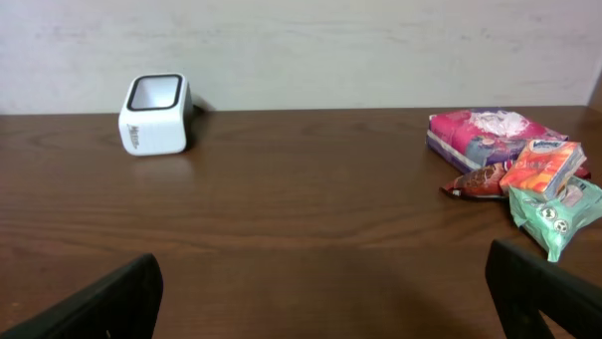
**Question:** how far r the fingers from the teal packet
No need to be exact.
**Answer:** 31 cm

